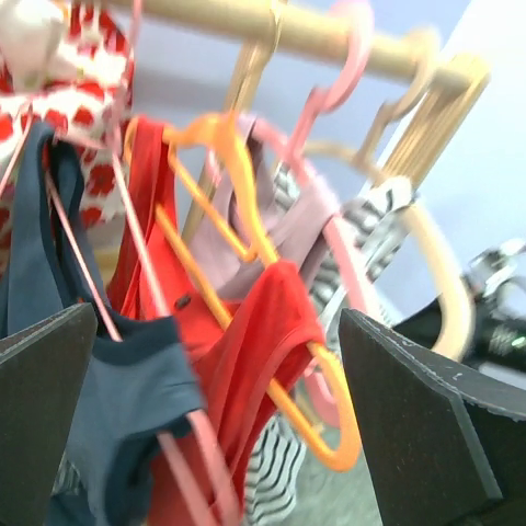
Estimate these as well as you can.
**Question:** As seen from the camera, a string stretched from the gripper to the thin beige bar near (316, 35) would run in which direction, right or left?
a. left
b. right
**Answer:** b.

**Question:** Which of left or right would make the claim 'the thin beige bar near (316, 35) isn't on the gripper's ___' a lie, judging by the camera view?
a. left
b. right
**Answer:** b.

